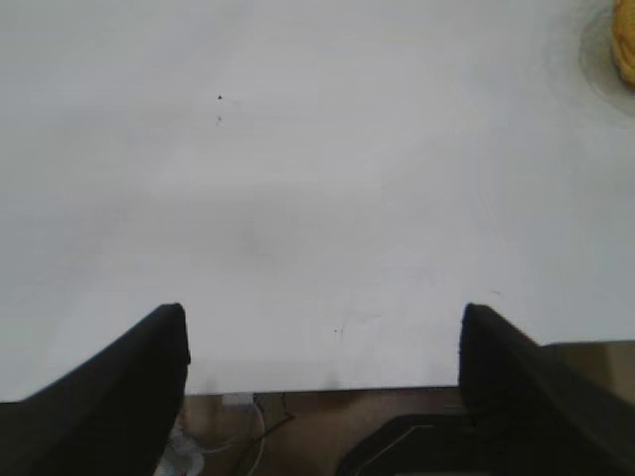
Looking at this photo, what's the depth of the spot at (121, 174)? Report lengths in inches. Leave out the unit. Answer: 14.8
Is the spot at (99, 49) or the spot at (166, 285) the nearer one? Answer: spot at (166, 285)
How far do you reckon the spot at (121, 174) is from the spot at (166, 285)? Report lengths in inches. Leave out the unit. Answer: 3.7
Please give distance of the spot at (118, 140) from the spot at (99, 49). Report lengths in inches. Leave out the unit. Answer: 3.4
